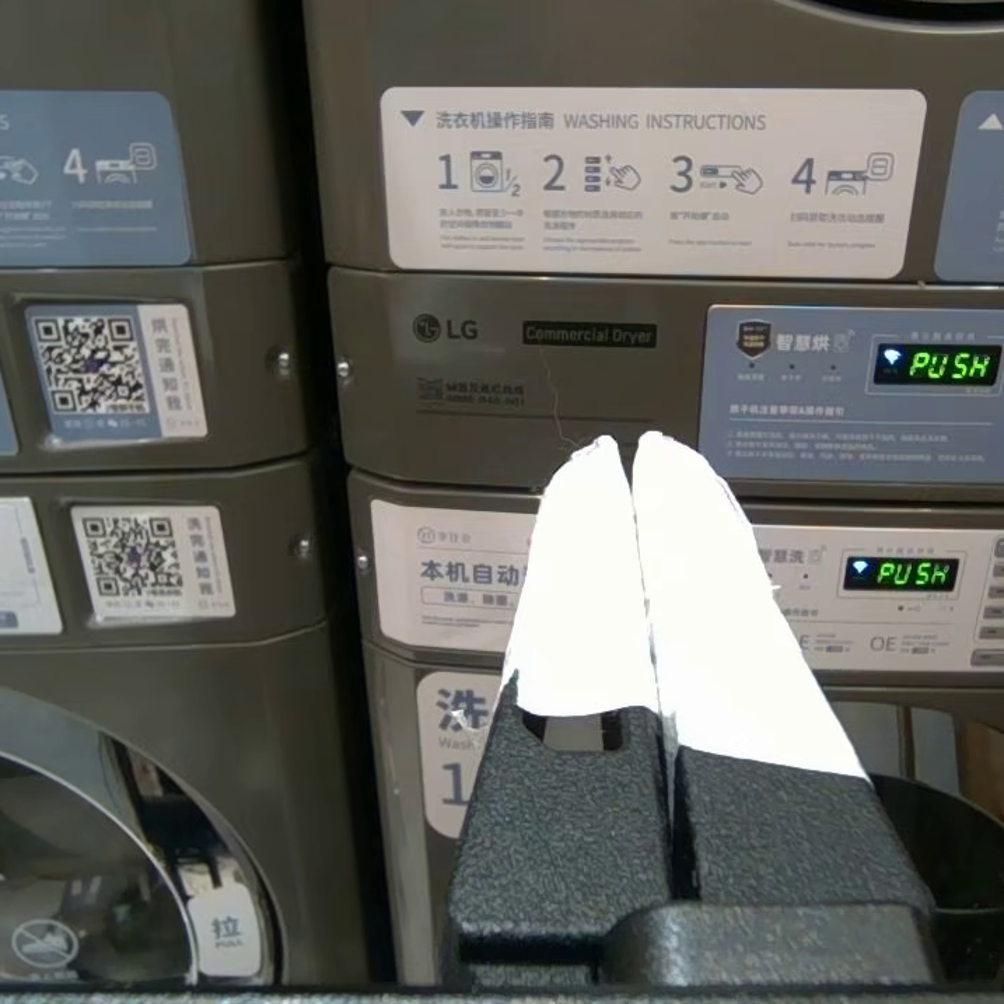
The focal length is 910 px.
Q: What is the position of the label reading LG Commercial Dryer expressed in the camera frame? Axes: x right, y down, z forward. Answer in cm.
A: (-0.1, -17.4, 49.1)
